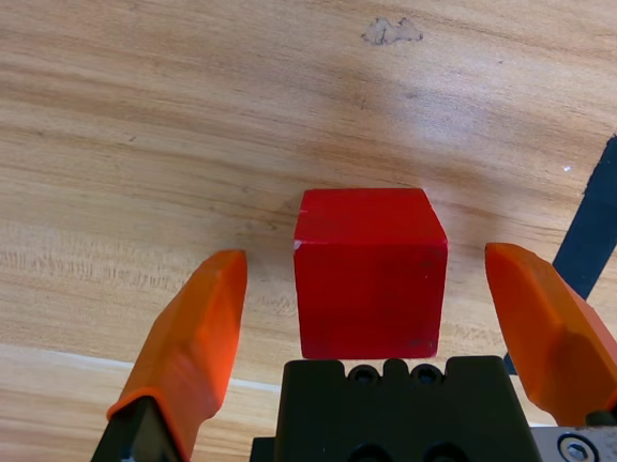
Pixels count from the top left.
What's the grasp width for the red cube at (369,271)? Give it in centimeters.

3.8

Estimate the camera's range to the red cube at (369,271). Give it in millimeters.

107

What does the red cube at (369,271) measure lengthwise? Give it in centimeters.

5.4

